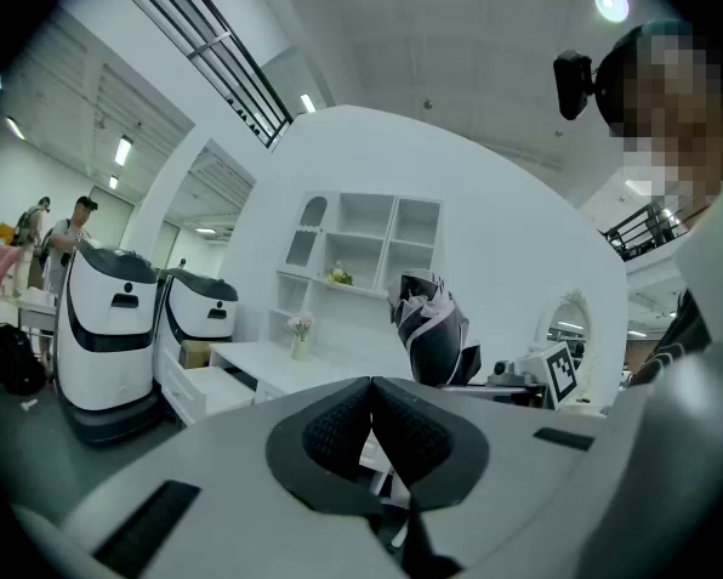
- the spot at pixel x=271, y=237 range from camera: 5 ft.
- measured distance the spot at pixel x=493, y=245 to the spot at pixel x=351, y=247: 3 ft.
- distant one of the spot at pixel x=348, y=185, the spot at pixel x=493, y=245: The spot at pixel x=348, y=185.
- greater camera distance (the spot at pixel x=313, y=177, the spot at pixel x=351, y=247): The spot at pixel x=313, y=177.
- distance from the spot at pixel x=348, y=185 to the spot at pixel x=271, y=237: 3 ft.
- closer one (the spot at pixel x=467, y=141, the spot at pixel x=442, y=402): The spot at pixel x=442, y=402.
